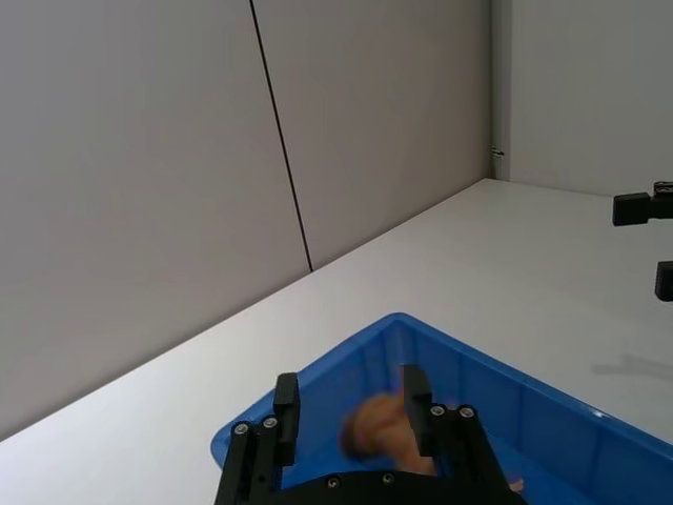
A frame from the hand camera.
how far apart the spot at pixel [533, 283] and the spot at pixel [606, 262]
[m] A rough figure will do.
0.10 m

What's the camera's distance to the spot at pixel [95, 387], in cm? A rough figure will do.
43 cm

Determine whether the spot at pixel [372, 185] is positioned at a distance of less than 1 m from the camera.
yes

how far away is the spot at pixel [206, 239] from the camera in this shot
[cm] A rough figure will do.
47 cm

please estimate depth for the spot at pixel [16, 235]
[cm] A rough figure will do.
36 cm

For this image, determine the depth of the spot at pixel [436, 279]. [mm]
514 mm

